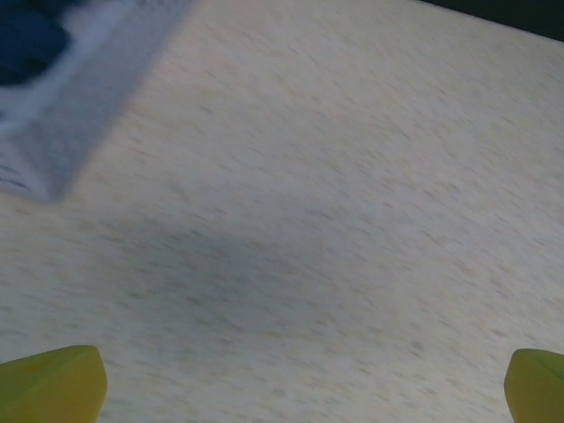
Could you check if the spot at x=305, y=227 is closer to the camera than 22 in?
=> yes
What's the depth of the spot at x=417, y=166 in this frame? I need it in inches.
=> 13.3
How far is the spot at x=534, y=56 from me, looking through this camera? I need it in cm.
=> 46.0
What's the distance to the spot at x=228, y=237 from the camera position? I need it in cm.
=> 27.3
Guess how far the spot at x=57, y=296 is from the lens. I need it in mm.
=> 235
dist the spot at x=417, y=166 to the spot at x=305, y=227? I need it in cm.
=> 11.9
